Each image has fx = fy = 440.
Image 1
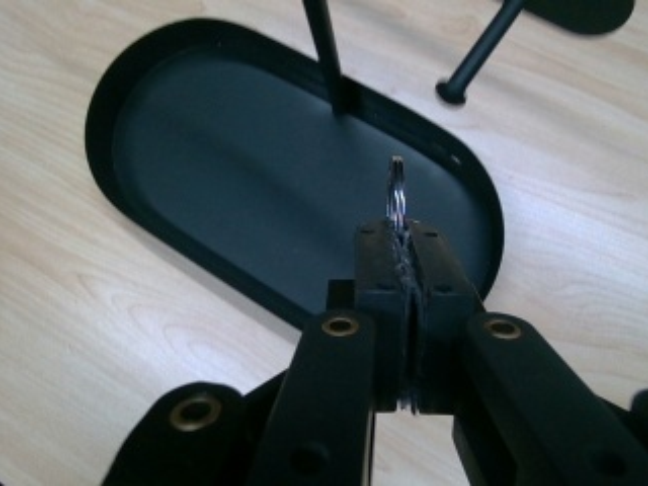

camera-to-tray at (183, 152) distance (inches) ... 13
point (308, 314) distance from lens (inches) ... 11
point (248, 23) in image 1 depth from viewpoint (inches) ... 14
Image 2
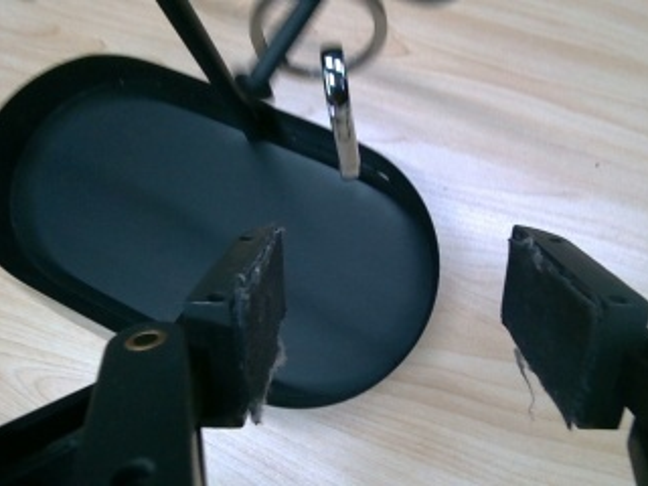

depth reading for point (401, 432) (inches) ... 10
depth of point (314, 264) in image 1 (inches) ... 12
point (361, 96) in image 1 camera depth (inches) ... 12
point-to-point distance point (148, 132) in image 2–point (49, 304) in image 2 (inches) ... 5
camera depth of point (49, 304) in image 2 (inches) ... 12
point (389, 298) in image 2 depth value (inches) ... 10
